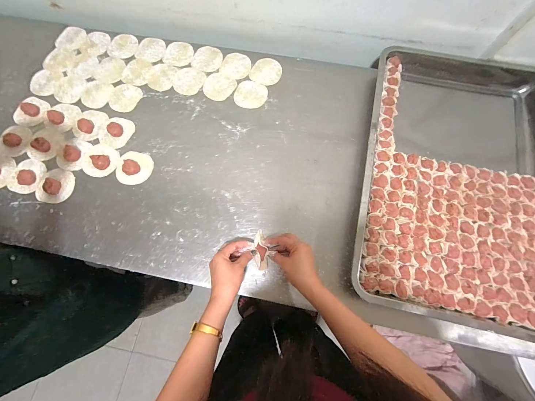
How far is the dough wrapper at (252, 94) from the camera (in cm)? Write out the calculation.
Endpoints: (233, 94), (268, 94)
Physical size ≈ 8.7 cm
Size in pixels = 268 − 233 = 35 px
Focal length ≈ 240 px
Distance = focal length × physical size / size in pixels = 240 × 8.7 / 35 = 59.7 cm
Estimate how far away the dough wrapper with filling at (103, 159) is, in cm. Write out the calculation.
Endpoints: (82, 160), (118, 160)
Physical size ≈ 8.5 cm
Size in pixels = 118 − 82 = 36 px
Distance = focal length × physical size / size in pixels = 240 × 8.5 / 36 = 56.7 cm
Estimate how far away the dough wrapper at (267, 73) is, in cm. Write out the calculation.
Endpoints: (249, 73), (282, 73)
Physical size ≈ 8.6 cm
Size in pixels = 282 − 249 = 33 px
Distance = focal length × physical size / size in pixels = 240 × 8.6 / 33 = 62.5 cm
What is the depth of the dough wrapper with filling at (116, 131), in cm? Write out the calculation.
Endpoints: (127, 119), (109, 146)
Physical size ≈ 8.0 cm
Size in pixels = √((127 − 109)² + (146 − 119)²) = 32 px
Distance = focal length × physical size / size in pixels = 240 × 8.0 / 32 = 60.0 cm
